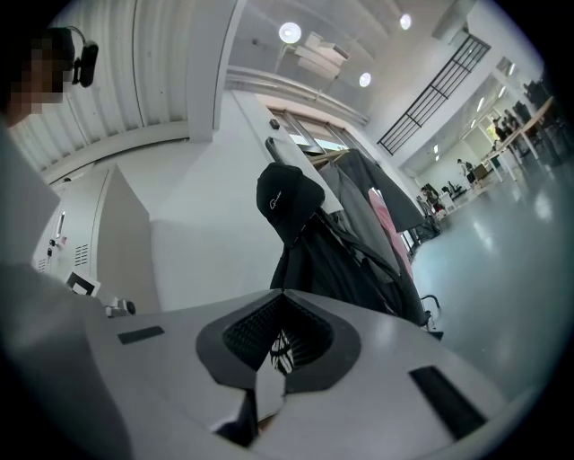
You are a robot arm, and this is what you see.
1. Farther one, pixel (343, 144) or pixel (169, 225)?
pixel (343, 144)
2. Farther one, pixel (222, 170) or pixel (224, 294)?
Pixel (222, 170), by depth.
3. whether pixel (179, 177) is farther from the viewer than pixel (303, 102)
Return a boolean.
False
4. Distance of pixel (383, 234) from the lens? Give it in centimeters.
Its depth is about 43.5 centimetres.
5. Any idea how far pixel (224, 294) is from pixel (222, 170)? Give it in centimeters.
I'd say 94.9 centimetres.
